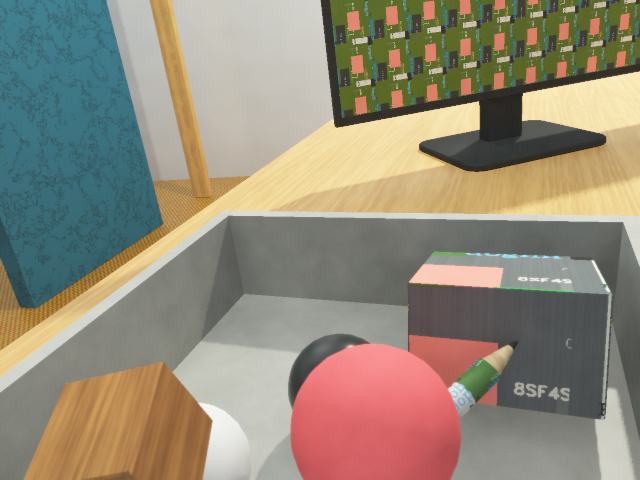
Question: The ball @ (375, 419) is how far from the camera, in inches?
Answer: ~7.2 in

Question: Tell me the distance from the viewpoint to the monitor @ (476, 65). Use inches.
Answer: ~28.4 in

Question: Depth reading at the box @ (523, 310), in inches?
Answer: ~10.2 in

